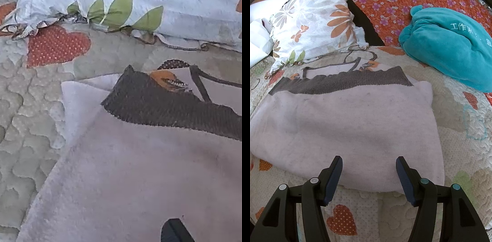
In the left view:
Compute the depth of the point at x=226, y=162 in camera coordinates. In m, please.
Approx. 0.214 m.
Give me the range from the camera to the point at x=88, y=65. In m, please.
Approx. 0.324 m.
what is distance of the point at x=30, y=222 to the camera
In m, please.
Approx. 0.162 m.
